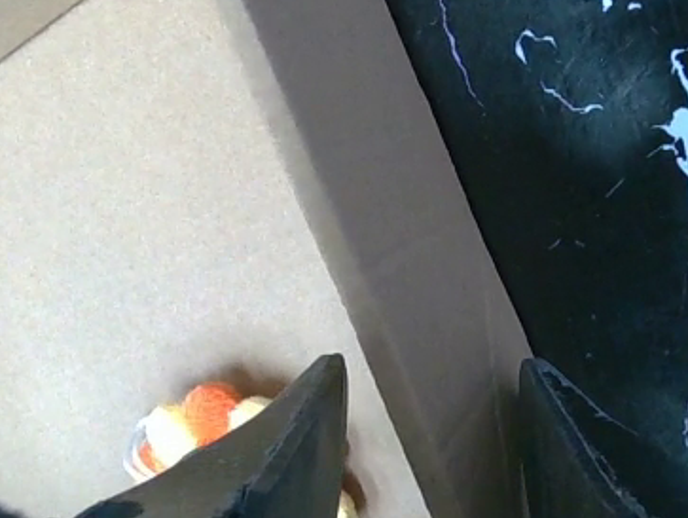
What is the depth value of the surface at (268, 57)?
Its depth is about 11.1 centimetres.
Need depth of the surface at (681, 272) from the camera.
14.7 centimetres.
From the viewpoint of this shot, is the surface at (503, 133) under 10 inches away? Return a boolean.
True
